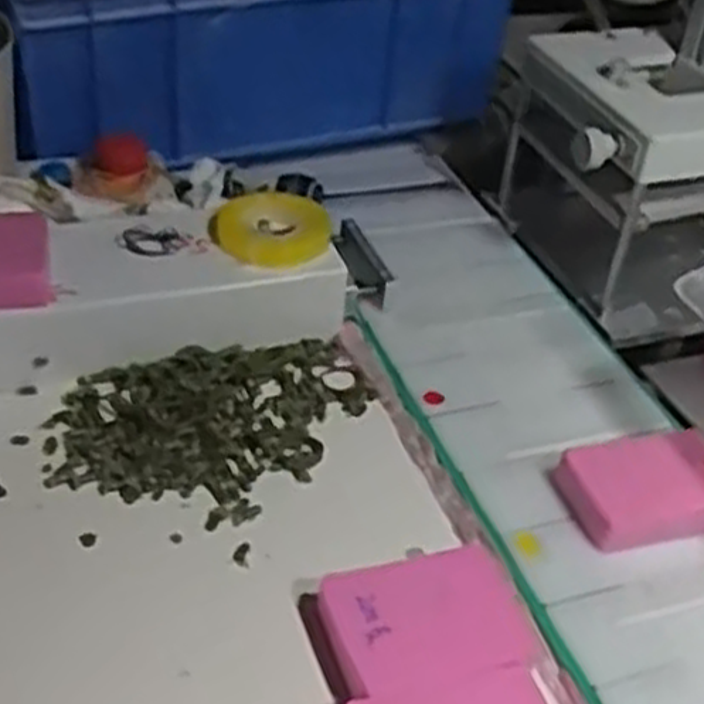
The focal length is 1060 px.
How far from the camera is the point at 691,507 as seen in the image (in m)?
0.445

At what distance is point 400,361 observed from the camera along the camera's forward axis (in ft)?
1.732

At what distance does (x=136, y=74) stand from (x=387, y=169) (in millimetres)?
189

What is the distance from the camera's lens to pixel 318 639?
409 mm

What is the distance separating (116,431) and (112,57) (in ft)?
0.817

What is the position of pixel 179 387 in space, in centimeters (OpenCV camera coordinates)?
(-8.2, 1.7, 50.1)

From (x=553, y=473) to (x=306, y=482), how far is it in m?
0.109

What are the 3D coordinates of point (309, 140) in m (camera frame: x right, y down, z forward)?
(-0.028, -0.140, 0.704)

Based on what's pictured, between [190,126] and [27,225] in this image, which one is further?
[190,126]

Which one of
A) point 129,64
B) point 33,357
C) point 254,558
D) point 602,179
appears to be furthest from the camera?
point 129,64

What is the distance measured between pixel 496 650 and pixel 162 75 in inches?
16.08

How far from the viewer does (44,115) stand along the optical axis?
62.7cm

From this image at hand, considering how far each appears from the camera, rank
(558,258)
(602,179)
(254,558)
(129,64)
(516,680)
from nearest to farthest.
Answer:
(516,680), (254,558), (602,179), (129,64), (558,258)

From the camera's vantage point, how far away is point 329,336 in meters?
0.546

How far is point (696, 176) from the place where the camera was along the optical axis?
54.0cm

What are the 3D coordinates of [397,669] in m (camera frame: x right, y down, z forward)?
(0.016, 0.113, 0.378)

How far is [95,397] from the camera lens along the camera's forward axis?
495mm

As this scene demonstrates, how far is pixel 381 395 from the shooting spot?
515 millimetres

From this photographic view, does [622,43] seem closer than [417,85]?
Yes

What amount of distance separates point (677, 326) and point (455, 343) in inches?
5.20

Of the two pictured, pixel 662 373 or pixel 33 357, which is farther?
pixel 662 373

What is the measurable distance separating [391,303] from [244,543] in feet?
0.575

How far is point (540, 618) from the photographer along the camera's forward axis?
415 millimetres
